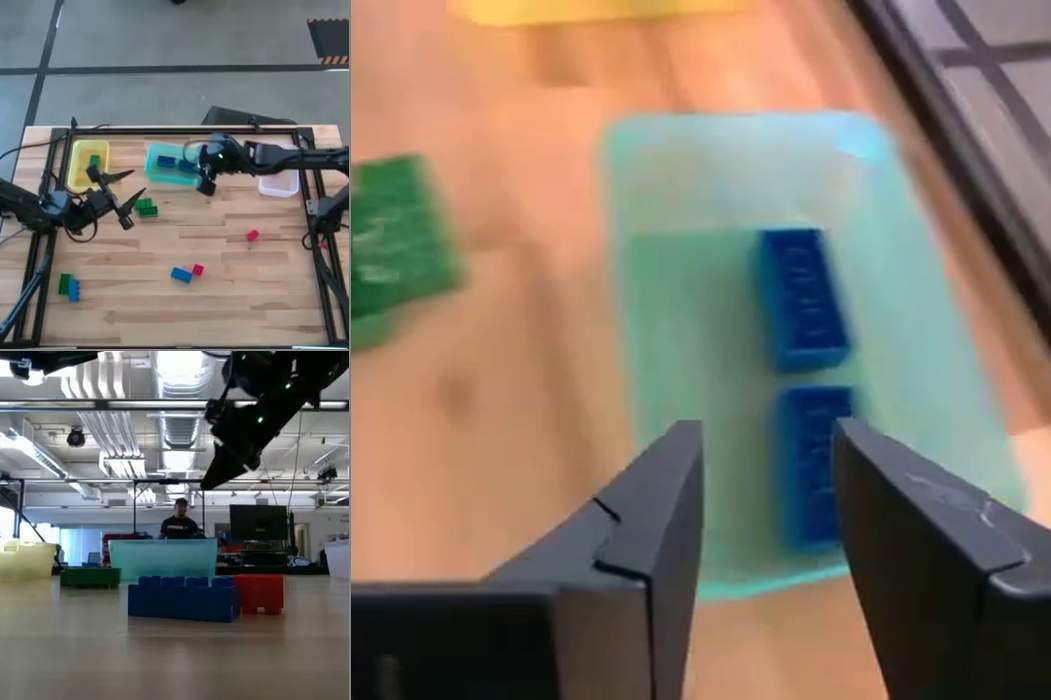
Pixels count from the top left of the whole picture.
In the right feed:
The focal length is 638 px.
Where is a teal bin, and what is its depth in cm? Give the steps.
Pixel: (686, 292)
Opposite edges: (629, 384), (945, 270)
Apparent size = √((945 − 629)² + (384 − 270)²) = 336 px
Physical size ≈ 14.3 cm
Depth = focal length × physical size / apparent size = 638 × 14.3 / 336 = 27.2 cm
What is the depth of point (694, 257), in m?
0.31
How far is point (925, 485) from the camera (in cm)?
8.0
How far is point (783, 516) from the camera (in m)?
0.26
